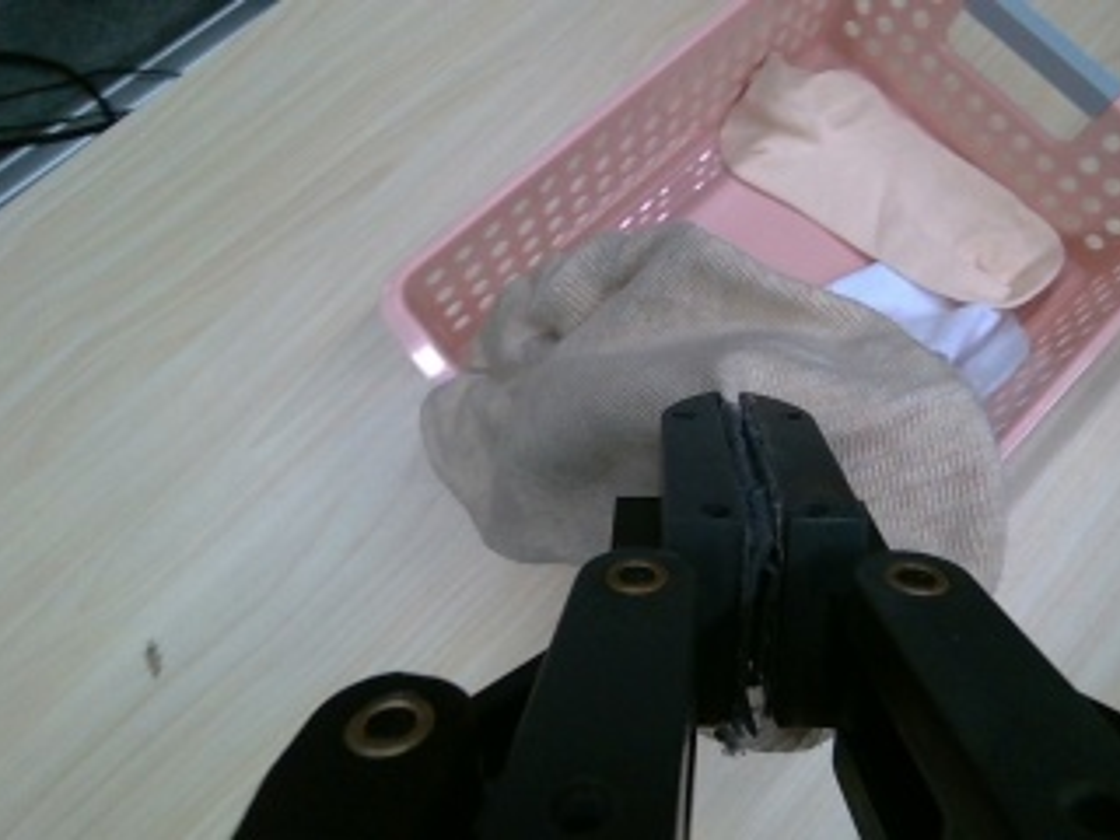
If a scanner moves across this frame right to left, which of the peach sock at (894, 173) or the beige sock at (694, 383) gets scanned earlier?
(A) the peach sock (B) the beige sock
Answer: A
Sweeping a vertical line from the image's left edge toward its right, would it reach the beige sock at (694, 383) before the peach sock at (894, 173)?
(A) no (B) yes
Answer: B
With fake shallow focus locked on the nearest part of the scene, which of the peach sock at (894, 173) or the beige sock at (694, 383) would look crisper?
(A) the beige sock (B) the peach sock
Answer: A
Which side of the image centre has room free of the white cloth at (946, 323), left or right?
(A) left (B) right
Answer: A
